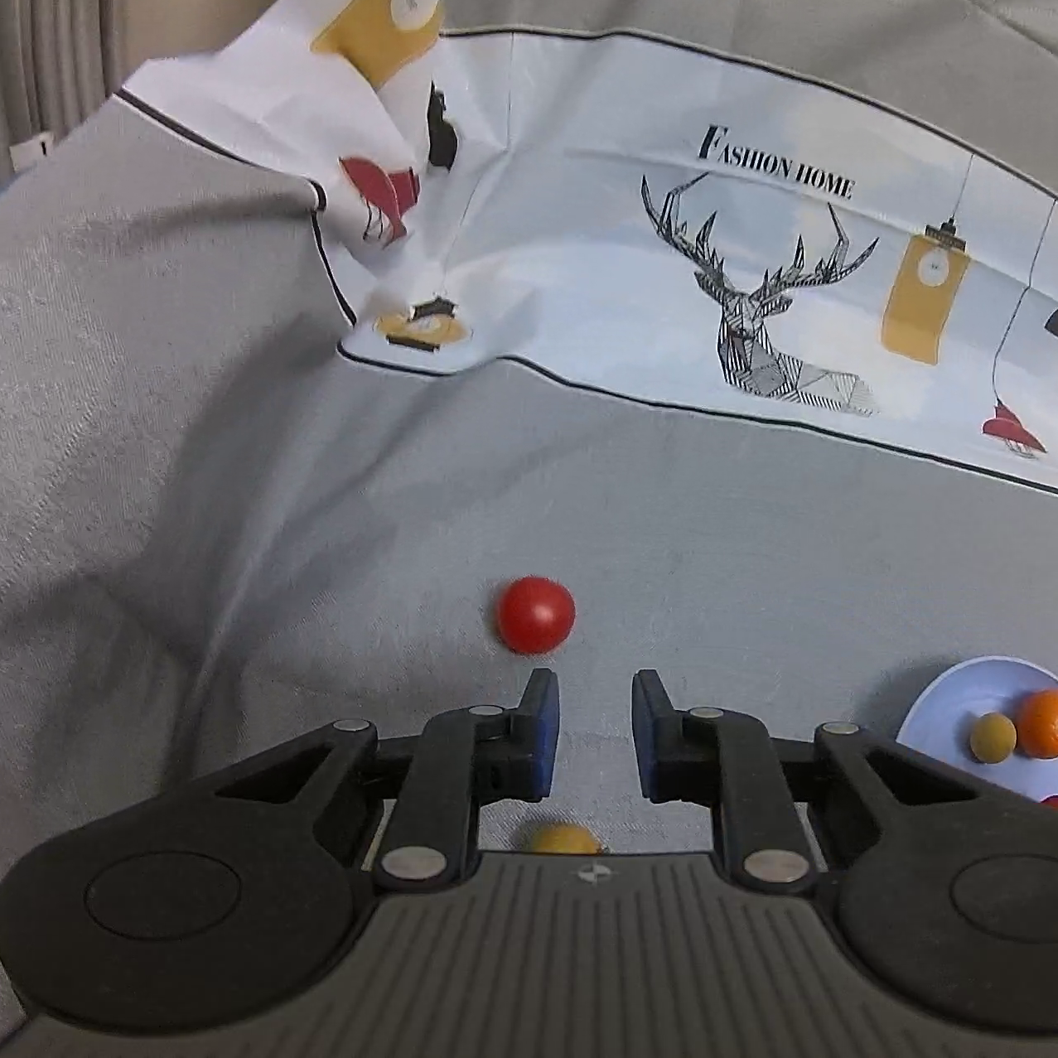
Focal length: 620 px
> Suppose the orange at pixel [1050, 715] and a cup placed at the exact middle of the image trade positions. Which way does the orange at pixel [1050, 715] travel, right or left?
Left
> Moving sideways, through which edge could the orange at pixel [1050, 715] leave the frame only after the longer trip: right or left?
Left
